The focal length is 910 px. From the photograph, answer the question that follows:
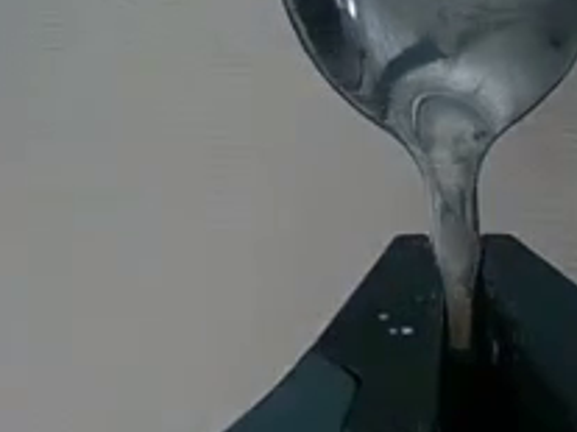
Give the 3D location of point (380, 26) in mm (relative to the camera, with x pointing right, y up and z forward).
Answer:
(10, 21, 99)

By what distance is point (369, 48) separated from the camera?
100 mm

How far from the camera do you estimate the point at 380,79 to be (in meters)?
0.100

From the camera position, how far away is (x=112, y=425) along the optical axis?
176 millimetres

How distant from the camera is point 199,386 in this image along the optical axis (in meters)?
0.169

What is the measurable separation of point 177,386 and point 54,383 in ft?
0.088

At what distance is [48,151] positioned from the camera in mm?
185

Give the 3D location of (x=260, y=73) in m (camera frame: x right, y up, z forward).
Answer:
(-0.005, 0.026, 0.166)

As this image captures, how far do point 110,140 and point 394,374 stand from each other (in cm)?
11.9

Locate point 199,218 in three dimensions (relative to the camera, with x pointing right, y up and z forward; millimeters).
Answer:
(-16, 0, 170)

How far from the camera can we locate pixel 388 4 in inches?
3.87

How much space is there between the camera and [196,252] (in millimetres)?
170

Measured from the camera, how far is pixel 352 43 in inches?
3.95

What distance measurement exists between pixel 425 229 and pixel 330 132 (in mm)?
24

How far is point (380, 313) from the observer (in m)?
0.083
